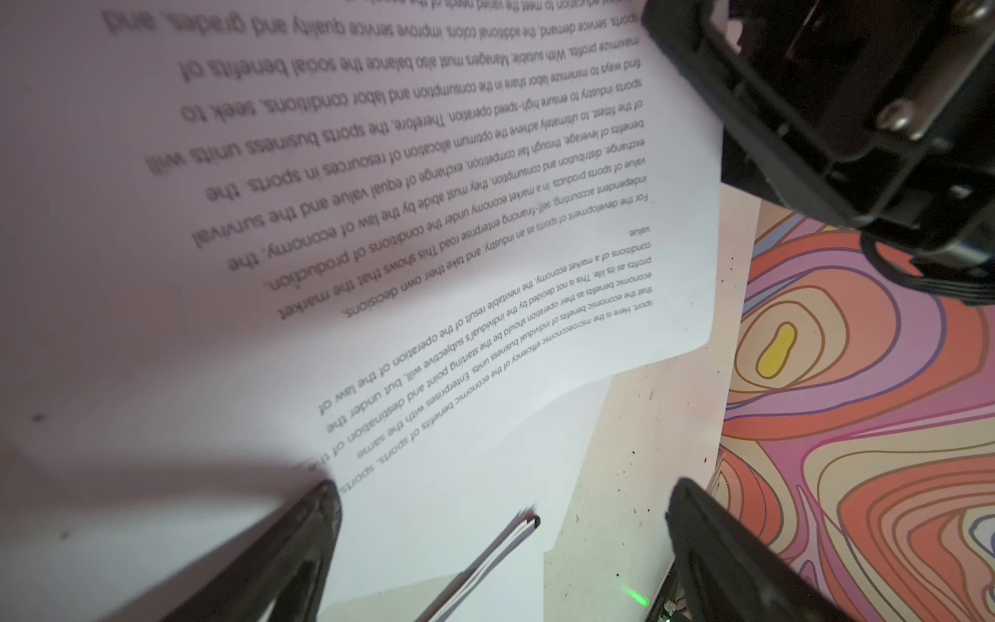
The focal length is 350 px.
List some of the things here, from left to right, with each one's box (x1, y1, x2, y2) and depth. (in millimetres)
- white printed paper: [0, 0, 719, 531], 76 mm
- colorful patterned cloth: [717, 204, 995, 622], 490 mm

